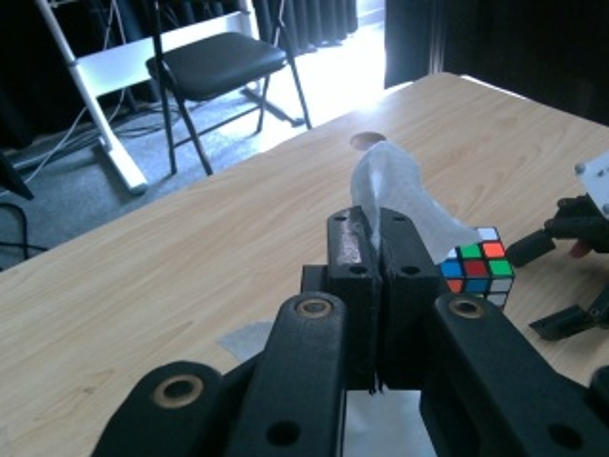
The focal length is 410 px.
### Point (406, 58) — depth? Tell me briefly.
Around 5.2 ft.

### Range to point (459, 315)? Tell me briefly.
About 0.2 ft.

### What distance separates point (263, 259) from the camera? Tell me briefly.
Around 1.4 ft.

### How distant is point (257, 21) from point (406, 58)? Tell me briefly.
approx 2.2 ft

